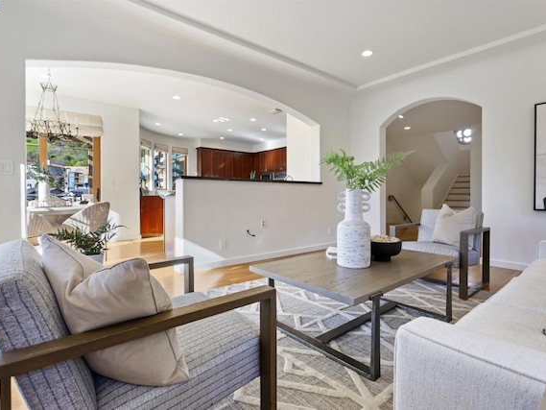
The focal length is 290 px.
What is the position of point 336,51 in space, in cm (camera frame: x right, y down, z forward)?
(75, -184, 350)

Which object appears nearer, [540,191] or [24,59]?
[24,59]

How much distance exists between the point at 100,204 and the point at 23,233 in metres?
1.02

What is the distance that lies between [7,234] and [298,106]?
3.74m

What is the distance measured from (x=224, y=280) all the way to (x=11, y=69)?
2.63 m

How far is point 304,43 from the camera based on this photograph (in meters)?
3.31

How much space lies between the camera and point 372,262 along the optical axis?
6.79 feet

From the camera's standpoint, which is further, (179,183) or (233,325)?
(179,183)

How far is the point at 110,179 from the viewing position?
5.39 meters

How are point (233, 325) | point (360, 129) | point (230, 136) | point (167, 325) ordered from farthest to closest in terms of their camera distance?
1. point (230, 136)
2. point (360, 129)
3. point (233, 325)
4. point (167, 325)

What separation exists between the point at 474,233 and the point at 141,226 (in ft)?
19.2

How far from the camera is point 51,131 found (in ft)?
14.9

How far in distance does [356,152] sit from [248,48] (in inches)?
102

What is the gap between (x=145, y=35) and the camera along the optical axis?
296 centimetres

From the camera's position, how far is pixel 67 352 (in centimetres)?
65

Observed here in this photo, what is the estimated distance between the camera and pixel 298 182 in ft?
14.5

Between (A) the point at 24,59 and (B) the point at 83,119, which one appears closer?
(A) the point at 24,59

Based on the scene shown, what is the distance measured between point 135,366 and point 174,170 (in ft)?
25.1

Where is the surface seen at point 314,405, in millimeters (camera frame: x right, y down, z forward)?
(181, 887, 1292)

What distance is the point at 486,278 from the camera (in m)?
2.88

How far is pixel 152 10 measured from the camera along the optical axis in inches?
103

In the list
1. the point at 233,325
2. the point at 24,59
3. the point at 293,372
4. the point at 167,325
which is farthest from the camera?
the point at 24,59

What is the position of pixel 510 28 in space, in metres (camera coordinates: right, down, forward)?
(2.45, -1.82, 3.08)
